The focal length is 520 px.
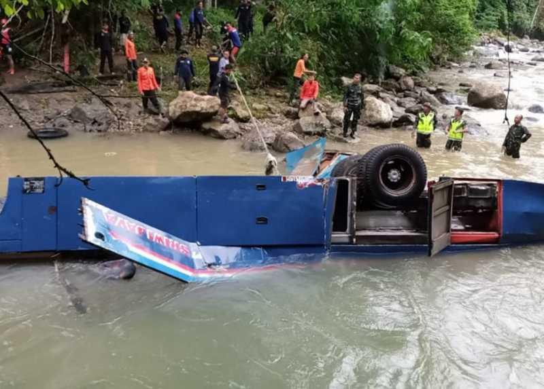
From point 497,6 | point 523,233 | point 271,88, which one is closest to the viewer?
point 523,233

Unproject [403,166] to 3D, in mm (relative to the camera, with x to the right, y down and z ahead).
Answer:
(1792, -380, 7137)

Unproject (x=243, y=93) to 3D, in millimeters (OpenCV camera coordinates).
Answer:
(-930, -3338, 17266)

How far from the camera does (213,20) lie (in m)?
22.3

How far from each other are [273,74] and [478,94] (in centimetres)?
798

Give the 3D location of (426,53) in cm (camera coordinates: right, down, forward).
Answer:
(619, -569, 2108)

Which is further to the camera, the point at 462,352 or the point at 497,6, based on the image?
the point at 497,6

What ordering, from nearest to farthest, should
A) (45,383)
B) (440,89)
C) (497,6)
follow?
1. (45,383)
2. (440,89)
3. (497,6)

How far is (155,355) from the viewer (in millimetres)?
5277

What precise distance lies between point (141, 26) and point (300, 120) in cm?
946

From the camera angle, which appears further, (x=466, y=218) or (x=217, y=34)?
(x=217, y=34)

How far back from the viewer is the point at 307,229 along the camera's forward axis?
688cm

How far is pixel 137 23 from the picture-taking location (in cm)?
2002

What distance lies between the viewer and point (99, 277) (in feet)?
21.7

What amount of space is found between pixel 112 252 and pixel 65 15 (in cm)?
1201

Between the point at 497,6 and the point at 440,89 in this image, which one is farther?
the point at 497,6

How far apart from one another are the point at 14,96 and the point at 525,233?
534 inches

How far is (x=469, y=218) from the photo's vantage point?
25.9 feet

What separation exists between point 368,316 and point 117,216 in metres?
3.07

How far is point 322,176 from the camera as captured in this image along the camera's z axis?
7.86 m

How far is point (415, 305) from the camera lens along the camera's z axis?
20.9 feet

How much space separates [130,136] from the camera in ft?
45.4

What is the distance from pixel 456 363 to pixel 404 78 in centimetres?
1827
